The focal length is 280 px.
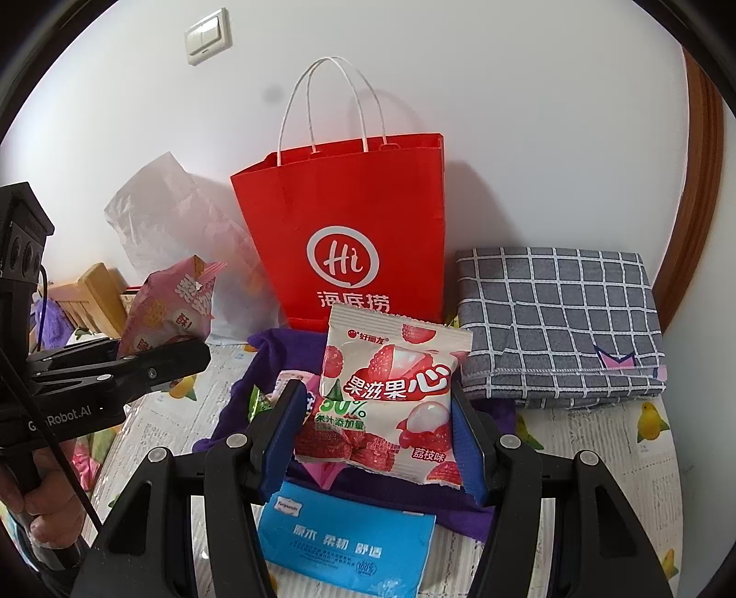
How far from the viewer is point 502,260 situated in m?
0.381

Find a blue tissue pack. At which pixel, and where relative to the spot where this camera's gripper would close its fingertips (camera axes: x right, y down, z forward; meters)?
[344,548], offset (-0.025, 0.158, 0.044)

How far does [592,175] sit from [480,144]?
18.2 centimetres

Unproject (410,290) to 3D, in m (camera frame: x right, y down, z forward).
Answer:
(0.043, -0.026, 0.327)

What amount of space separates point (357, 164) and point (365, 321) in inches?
6.97

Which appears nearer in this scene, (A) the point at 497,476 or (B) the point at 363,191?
(A) the point at 497,476

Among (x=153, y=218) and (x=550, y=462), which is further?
(x=153, y=218)

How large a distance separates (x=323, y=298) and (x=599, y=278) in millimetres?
412

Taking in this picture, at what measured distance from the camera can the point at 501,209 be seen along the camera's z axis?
0.362m

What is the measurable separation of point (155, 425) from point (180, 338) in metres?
0.364

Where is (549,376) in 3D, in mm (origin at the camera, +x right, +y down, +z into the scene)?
(203, 73, 278)

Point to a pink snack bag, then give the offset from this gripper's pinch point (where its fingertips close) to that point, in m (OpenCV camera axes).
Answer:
[170,307], offset (-0.104, -0.039, -0.012)

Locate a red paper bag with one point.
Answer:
(350, 221)

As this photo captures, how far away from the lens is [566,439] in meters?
0.262

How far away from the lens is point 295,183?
25.6 centimetres

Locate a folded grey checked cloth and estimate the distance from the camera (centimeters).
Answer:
(556, 322), 32.3 centimeters

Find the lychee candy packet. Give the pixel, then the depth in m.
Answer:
(391, 405), 0.102 m

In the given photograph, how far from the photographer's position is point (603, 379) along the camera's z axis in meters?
0.260

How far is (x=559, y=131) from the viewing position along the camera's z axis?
26.2 cm

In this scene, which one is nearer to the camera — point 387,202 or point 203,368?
point 203,368

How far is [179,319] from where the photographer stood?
0.121m

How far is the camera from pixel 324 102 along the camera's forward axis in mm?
302
